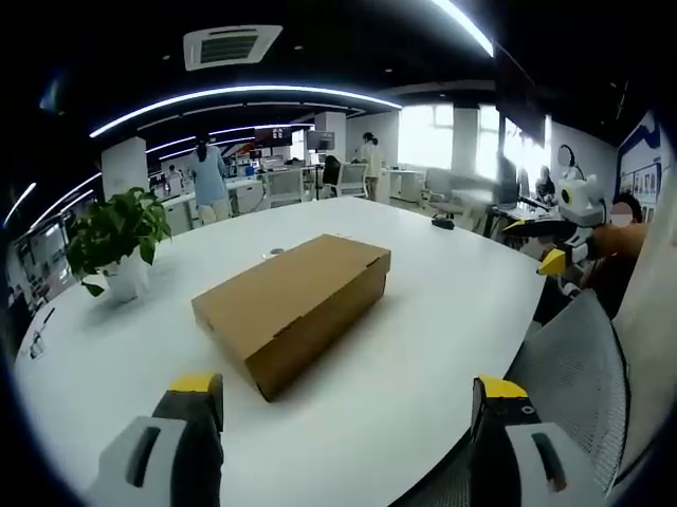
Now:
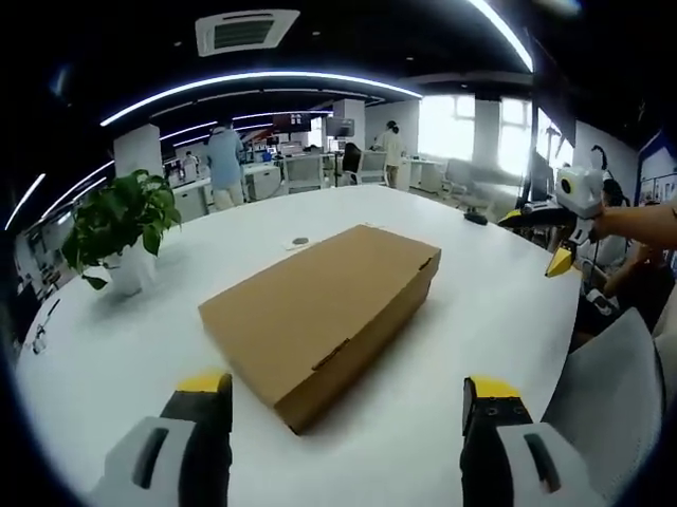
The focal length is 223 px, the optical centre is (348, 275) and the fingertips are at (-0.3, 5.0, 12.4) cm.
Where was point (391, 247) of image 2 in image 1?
[347, 251]
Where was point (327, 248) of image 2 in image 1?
[293, 255]
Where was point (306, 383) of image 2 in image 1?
[269, 348]
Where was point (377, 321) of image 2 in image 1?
[328, 308]
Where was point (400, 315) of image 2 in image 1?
[353, 305]
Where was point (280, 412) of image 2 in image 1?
[250, 369]
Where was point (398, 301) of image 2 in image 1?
[347, 293]
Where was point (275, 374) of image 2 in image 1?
[247, 340]
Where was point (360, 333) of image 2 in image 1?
[311, 313]
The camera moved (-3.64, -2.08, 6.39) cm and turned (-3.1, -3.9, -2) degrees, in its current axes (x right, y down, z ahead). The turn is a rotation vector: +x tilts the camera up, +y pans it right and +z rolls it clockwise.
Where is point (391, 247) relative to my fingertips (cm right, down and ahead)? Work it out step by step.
Same point in image 1: (347, 251)
Lens distortion: small
Without the rotation = (347, 251) rotated by (3.1, 3.9, 2) degrees = (363, 239)
Shift in x = 363 − 391 = -28 px
Pixels from centre = 363 − 348 = 15 px
Depth = (focal length × move right − pixels from centre × move ahead) ÷ shift = (223 × (-3.64) − 15 × 6.39) ÷ (-28) = (-811.72 − 95.85) ÷ (-28) = -907.57 ÷ (-28) = 32.4 cm
Right of the camera ≈ 6.4 cm
Down from the camera ≈ -4.1 cm
From the fingertips = (right, down, depth) − fingertips = (6.4, -4.1, 32.4) − (-0.3, 5.0, 12.4) = (6.7, -9.1, 20.0) cm
Between the fingers? no
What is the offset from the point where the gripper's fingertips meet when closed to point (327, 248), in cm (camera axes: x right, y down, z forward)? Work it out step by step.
Same point in image 1: (293, 255)
Lens distortion: small
Without the rotation = (293, 255) rotated by (3.1, 3.9, 2) degrees = (309, 242)
Shift in x = 309 − 327 = -18 px
Pixels from centre = 309 − 348 = -39 px
Depth = (focal length × move right − pixels from centre × move ahead) ÷ shift = (223 × (-3.64) − (-39) × 6.39) ÷ (-18) = (-811.72 − (-249.21)) ÷ (-18) = -562.51 ÷ (-18) = 31.3 cm
Right of the camera = (x − centre x) × depth ÷ focal length = (327 − 348) × 31.3 ÷ 223 = -2.9 cm
Down from the camera = (y − centre y) × depth ÷ focal length = (248 − 275) × 31.3 ÷ 223 = -3.8 cm
From the fingertips = (right, down, depth) − fingertips = (-2.9, -3.8, 31.3) − (-0.3, 5.0, 12.4) = (-2.6, -8.8, 18.9) cm
Between the fingers? no
